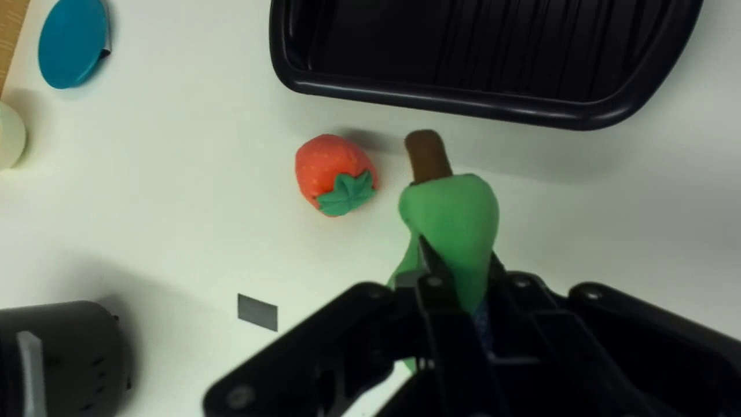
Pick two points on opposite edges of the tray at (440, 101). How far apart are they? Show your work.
Real size ≈ 23.3 cm
Edge pixels: (272, 65), (674, 65)
Size in pixels = 674 - 272 = 402 px
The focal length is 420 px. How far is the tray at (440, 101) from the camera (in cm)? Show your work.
Distance from the camera = focal length * real size / size in pixels = 420 * 23.3 / 402 = 24.3 cm
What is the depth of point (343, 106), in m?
0.302
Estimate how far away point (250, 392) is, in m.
0.085
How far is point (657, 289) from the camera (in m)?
0.228
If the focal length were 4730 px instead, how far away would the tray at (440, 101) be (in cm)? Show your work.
Distance from the camera = focal length * real size / size in pixels = 4730 * 23.3 / 402 = 274.2 cm
